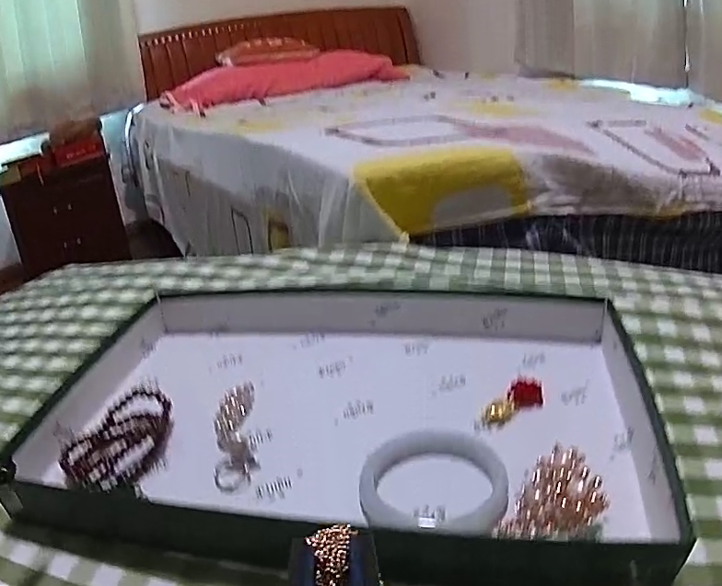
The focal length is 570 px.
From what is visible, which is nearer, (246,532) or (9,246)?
(246,532)

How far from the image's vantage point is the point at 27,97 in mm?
2026

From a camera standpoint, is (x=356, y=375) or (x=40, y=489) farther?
(x=356, y=375)

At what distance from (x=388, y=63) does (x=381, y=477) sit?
2.31 m

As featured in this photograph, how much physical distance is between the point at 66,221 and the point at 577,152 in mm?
1924

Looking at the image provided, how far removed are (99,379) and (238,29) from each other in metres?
2.50

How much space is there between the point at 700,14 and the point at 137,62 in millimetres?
2125

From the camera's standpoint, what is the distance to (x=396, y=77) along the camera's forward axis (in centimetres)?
228.4

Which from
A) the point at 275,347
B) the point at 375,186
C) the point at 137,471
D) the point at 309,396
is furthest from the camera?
the point at 375,186

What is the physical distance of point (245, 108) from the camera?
1.74m

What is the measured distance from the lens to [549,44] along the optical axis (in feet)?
6.39

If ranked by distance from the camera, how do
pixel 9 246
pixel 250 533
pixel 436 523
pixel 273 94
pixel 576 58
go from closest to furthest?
pixel 250 533, pixel 436 523, pixel 576 58, pixel 273 94, pixel 9 246

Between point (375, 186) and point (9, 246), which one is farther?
point (9, 246)

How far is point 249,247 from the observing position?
954 millimetres

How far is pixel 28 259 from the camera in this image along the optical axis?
77.73 inches

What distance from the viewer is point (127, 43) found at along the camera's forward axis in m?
2.12

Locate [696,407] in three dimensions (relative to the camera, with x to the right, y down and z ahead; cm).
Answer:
(20.5, 5.9, 29.4)

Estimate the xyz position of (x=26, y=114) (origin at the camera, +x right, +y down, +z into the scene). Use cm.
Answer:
(-139.5, -85.2, 204.5)

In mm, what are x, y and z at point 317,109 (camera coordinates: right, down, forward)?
(-97, -445, 1298)

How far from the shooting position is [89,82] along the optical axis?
2139 millimetres

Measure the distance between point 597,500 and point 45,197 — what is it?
2219 millimetres

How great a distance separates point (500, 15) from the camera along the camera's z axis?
2258 millimetres

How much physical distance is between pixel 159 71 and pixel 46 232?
2.897 feet
